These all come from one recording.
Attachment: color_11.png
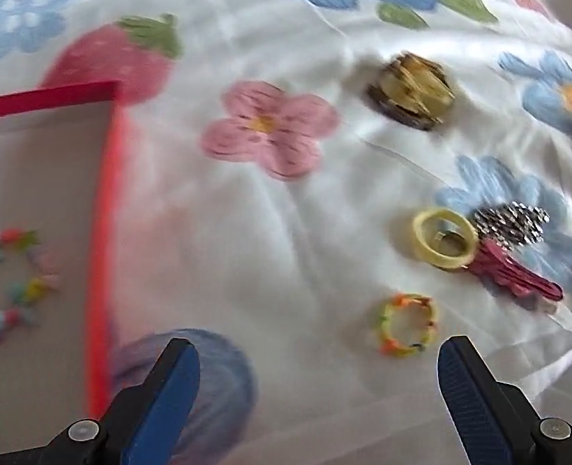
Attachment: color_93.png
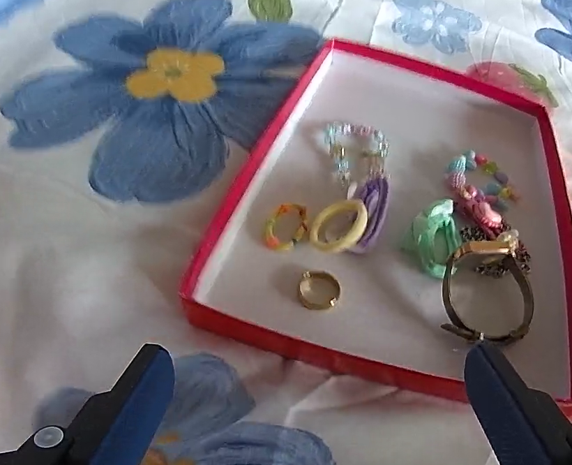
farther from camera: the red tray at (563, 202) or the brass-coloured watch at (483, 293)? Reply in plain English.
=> The red tray is more distant.
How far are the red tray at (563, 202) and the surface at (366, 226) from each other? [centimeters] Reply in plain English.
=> Just about 18.1cm.
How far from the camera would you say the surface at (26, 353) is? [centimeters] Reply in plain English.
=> That's 22.5cm.
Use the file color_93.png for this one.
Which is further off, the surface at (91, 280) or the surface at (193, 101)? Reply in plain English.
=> I think the surface at (193, 101).
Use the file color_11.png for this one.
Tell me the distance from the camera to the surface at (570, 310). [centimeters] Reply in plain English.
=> The surface at (570, 310) sits about 21.1cm away.
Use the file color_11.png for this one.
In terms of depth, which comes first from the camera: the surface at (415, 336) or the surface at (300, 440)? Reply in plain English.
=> The surface at (300, 440) is closest.
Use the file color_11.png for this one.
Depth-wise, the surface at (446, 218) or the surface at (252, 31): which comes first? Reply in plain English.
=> The nearer one is the surface at (446, 218).
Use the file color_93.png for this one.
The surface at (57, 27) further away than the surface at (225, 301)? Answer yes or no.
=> Yes.
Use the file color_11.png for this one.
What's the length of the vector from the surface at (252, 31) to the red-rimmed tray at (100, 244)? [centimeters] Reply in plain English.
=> Estimated: 20.0cm.
